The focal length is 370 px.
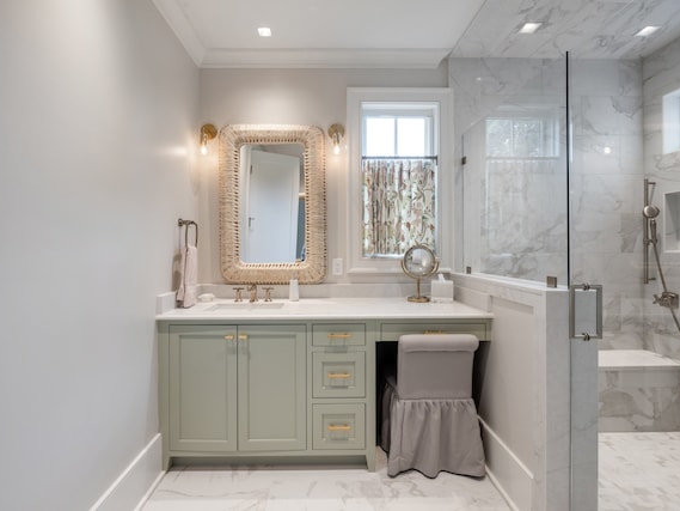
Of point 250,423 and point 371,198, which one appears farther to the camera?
point 371,198

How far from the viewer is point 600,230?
1513mm

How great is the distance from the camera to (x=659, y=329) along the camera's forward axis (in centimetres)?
140

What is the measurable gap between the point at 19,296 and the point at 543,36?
2.51 m

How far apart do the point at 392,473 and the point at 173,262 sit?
1660mm

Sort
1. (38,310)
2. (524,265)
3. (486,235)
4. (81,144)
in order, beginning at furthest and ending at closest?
(486,235)
(524,265)
(81,144)
(38,310)

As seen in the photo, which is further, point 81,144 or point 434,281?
point 434,281

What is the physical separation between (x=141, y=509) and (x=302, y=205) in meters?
1.89

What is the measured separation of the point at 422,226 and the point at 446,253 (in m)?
0.25

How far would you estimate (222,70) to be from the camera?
8.42 ft

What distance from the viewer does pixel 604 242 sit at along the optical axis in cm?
150

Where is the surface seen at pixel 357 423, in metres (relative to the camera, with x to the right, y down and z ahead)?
(0.09, 0.89, 2.00)

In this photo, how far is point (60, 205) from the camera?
1195mm

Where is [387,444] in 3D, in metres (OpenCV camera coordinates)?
(0.27, 1.09, 2.17)

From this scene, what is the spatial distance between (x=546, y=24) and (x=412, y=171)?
1070 millimetres

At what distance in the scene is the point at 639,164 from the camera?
1405 millimetres

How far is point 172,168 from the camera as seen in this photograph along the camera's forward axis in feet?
6.97

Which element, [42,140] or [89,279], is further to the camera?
[89,279]

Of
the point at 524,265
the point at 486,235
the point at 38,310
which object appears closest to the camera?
the point at 38,310

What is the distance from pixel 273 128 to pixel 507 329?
1916mm

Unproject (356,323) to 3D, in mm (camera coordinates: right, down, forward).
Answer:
(87, 366, 2010)

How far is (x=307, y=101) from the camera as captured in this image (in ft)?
8.55

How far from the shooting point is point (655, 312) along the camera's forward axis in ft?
4.58
